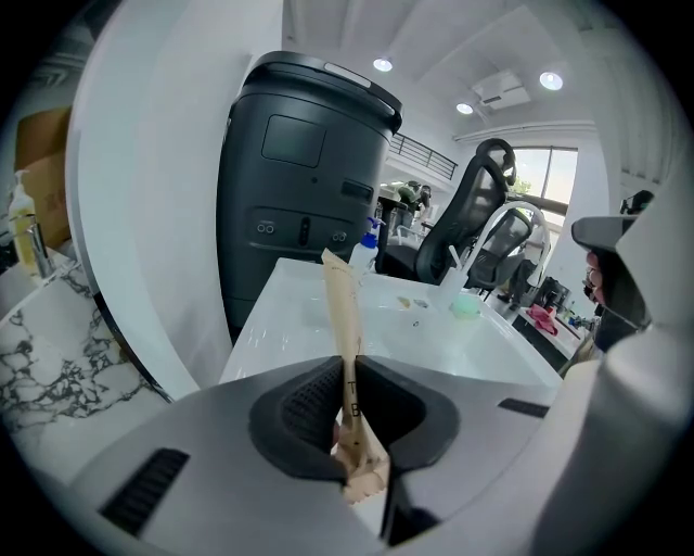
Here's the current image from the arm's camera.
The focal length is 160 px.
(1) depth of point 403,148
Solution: 464.6 cm
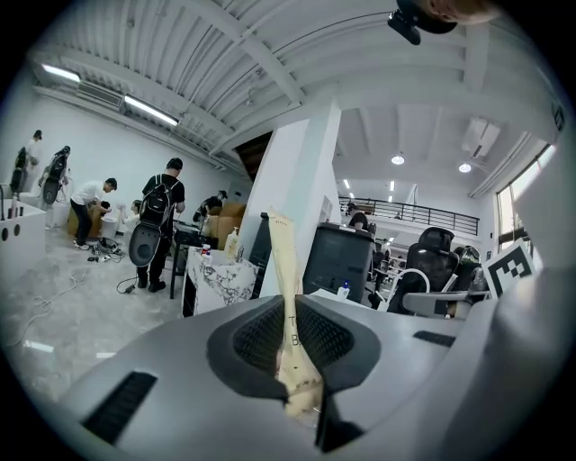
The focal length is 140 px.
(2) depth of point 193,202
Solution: 316.0 cm
